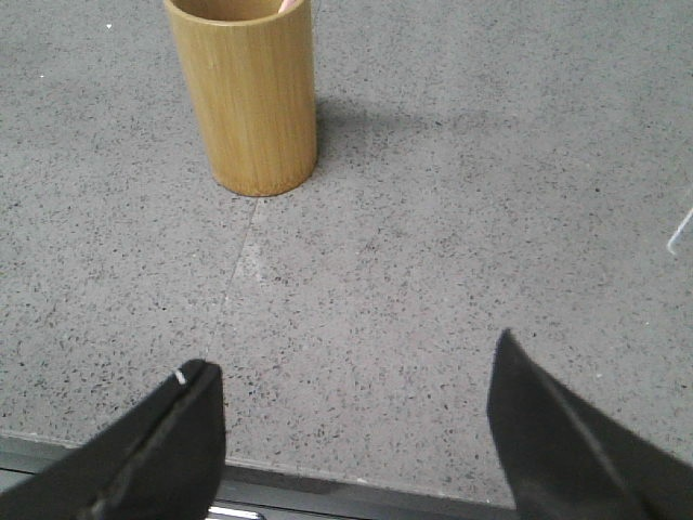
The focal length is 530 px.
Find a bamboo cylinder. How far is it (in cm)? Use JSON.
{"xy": [244, 51], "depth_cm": 28.3}
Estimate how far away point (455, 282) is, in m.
0.34
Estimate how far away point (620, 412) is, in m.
0.29
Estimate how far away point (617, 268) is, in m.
0.34
